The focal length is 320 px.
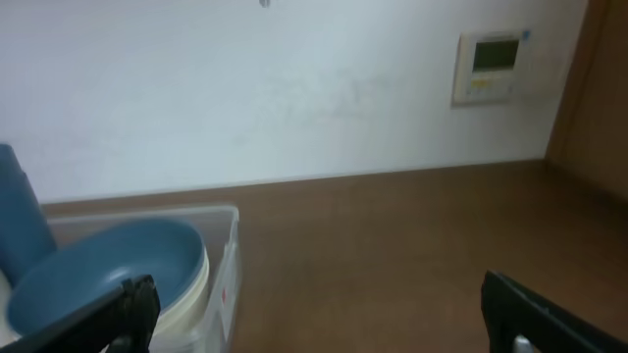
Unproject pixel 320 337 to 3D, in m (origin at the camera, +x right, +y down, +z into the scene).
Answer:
(0.010, 0.169, 0.330)

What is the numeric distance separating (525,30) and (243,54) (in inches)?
20.25

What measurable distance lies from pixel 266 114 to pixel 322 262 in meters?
0.310

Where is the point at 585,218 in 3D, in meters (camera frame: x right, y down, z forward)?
(0.429, 0.067, 0.493)

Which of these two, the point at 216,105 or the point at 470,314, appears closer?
the point at 470,314

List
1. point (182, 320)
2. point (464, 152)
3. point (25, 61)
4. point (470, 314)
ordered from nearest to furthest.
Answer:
point (182, 320) → point (470, 314) → point (25, 61) → point (464, 152)

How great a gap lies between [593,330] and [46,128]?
2.497 ft

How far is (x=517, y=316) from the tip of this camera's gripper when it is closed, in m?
0.054

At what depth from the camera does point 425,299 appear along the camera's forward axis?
0.368 metres

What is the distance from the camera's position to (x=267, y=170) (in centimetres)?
65.7

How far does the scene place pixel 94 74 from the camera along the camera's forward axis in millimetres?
550

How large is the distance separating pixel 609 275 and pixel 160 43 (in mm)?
729

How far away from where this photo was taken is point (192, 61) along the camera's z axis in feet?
1.829

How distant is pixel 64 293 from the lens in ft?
1.090

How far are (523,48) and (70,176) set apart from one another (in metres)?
0.908

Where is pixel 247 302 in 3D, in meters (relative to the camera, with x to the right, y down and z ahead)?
(-0.076, 0.152, 0.379)

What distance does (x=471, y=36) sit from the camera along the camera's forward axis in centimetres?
57.1

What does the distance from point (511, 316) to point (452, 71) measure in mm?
613

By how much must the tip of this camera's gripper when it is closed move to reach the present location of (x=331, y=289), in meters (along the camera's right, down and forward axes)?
(0.025, 0.105, 0.295)

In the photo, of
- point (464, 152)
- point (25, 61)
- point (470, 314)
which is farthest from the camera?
point (464, 152)

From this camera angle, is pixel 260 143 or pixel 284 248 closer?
pixel 284 248

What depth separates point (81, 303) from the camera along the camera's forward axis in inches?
13.59

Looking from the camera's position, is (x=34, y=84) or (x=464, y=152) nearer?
(x=34, y=84)

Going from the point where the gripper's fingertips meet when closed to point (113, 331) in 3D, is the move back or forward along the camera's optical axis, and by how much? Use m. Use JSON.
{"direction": "back", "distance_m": 0.020}

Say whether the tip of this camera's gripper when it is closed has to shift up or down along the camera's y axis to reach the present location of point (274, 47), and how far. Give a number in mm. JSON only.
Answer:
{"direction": "up", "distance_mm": 261}

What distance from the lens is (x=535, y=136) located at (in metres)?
0.674

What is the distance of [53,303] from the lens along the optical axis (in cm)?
32.0
